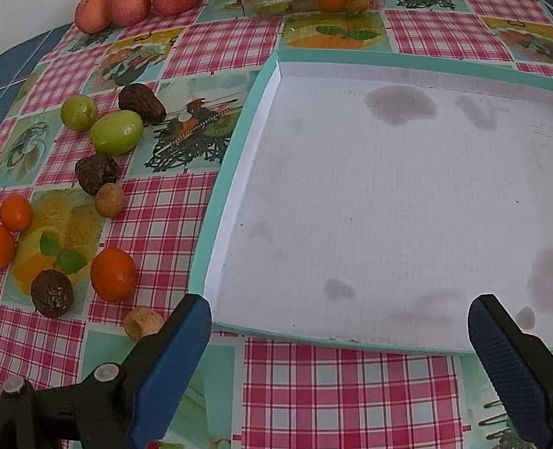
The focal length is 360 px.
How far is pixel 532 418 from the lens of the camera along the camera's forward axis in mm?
56

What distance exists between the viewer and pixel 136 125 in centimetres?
29.1

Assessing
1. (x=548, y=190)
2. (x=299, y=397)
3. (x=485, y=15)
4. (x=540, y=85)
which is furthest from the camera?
(x=485, y=15)

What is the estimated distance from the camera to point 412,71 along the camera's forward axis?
27.2cm

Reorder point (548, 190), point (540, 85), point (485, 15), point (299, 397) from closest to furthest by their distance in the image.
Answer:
point (299, 397)
point (548, 190)
point (540, 85)
point (485, 15)

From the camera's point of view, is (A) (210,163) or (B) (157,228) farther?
(A) (210,163)

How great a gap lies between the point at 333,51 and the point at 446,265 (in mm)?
199

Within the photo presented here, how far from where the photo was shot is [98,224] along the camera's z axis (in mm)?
275

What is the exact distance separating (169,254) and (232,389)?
10.3cm

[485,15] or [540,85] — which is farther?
[485,15]

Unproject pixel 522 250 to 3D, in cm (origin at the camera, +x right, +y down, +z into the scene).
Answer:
(16.1, 2.0, 19.8)

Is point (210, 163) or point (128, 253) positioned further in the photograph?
point (210, 163)

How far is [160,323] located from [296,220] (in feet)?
0.368

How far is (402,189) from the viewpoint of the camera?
23.6cm

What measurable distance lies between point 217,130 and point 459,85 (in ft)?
0.713

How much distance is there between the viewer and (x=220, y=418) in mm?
188

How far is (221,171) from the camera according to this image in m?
0.236

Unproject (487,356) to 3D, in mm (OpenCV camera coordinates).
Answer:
(58, 39, 84)

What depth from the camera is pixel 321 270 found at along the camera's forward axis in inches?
8.67

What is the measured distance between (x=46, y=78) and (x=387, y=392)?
0.562 meters

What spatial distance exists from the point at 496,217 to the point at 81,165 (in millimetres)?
327

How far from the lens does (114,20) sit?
1.435 ft

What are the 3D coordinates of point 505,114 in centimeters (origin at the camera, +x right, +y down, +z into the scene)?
(19.4, -9.4, 25.1)
